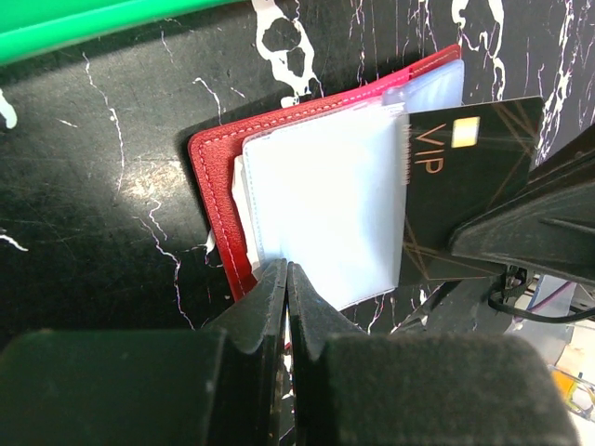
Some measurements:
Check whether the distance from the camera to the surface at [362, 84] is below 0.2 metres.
Yes.
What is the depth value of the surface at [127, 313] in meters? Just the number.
0.118
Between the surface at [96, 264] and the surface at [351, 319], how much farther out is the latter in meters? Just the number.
0.094
